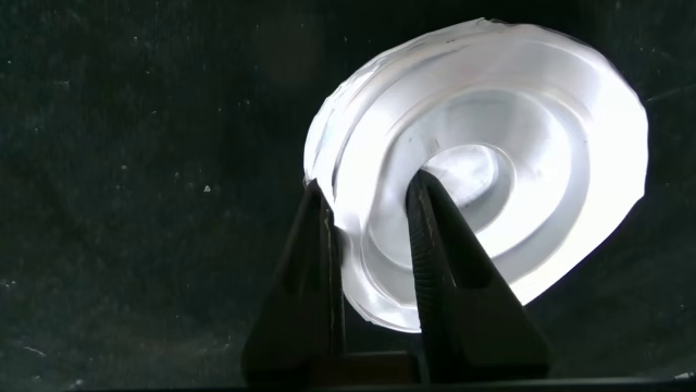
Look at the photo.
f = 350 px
Operator: Hey, which is nearer the camera, pixel (98, 163) or pixel (630, 308)? Answer in a sentence.
Robot: Out of pixel (98, 163) and pixel (630, 308), closest to the camera is pixel (98, 163).
Operator: From the camera, how far is pixel (69, 150), in centimeters? Answer in a sentence.
Robot: The range from the camera to pixel (69, 150) is 11.1 cm.
Operator: Compute the norm of the vector from the lid located at (511, 142) to pixel (468, 277). Measure in centimeters. Answer in a sentence.
Robot: Between the lid located at (511, 142) and pixel (468, 277), the distance is 5.3 cm.
Operator: What is the distance between the camera and the lid located at (511, 142), in centimeters? Answer in a sentence.
Robot: The range from the camera to the lid located at (511, 142) is 11.1 cm.
Operator: Estimate depth: pixel (294, 49). Measure in centimeters. Answer in a sentence.
Robot: The depth of pixel (294, 49) is 10.1 cm.
Operator: distance camera pixel (365, 121)
Measure in centimeters. Answer in a sentence.
Robot: Seen from the camera, pixel (365, 121) lies at a depth of 9.8 cm.
Operator: Is pixel (468, 277) at a shallower depth than pixel (82, 109)?
Robot: Yes
Operator: Can you estimate how far pixel (98, 163) is from pixel (69, 150), in centimeters? Answer in a sentence.
Robot: A string stretched from pixel (69, 150) to pixel (98, 163) would measure 0.9 cm.
